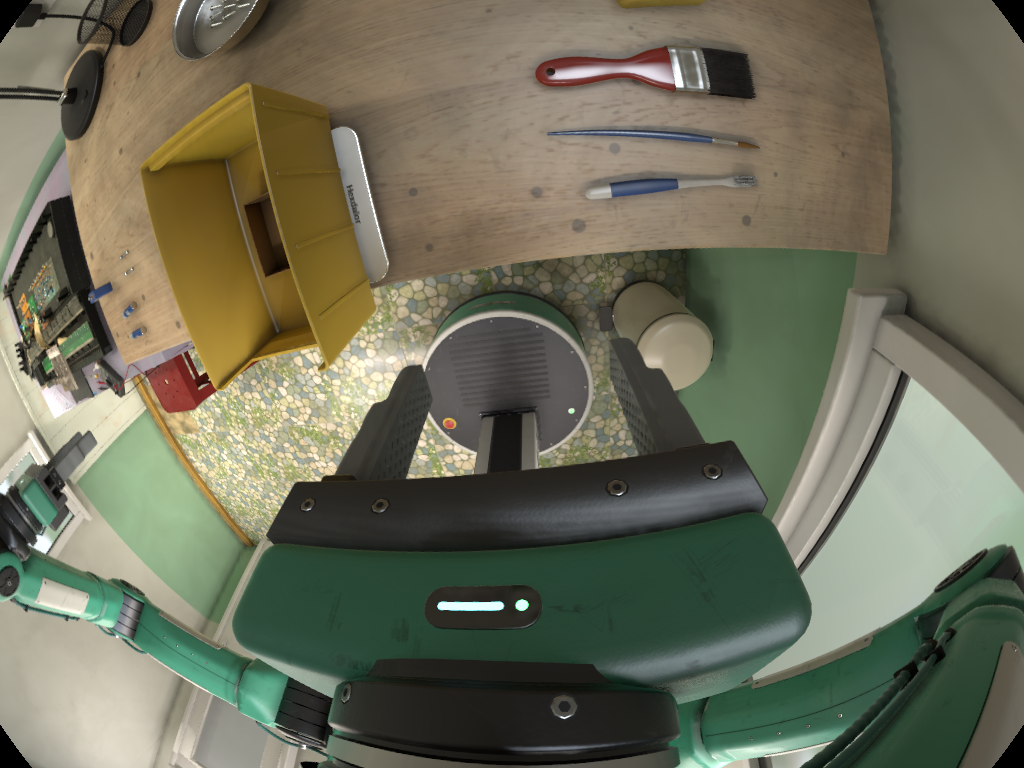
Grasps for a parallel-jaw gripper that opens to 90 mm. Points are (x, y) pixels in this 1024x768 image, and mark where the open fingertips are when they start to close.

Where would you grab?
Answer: [[671, 166], [675, 200]]

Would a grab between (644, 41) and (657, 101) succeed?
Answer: Yes

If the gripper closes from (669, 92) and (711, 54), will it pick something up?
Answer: No

